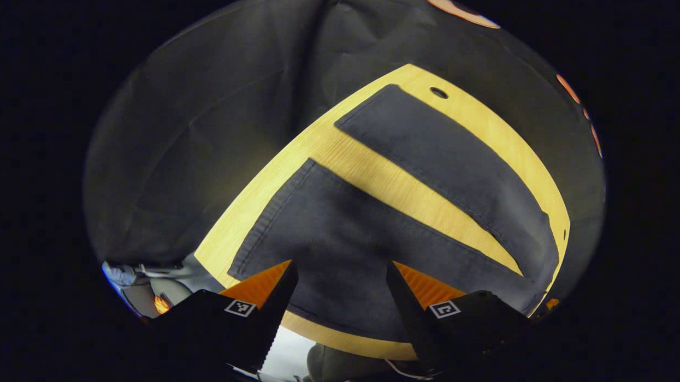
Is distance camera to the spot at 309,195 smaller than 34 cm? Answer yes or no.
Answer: yes
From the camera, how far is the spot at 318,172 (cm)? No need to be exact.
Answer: 21
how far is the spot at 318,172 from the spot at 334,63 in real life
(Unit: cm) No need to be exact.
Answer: 70
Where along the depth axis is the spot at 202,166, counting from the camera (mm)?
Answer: 468
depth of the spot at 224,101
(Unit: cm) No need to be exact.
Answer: 37
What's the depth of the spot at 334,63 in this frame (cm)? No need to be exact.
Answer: 56
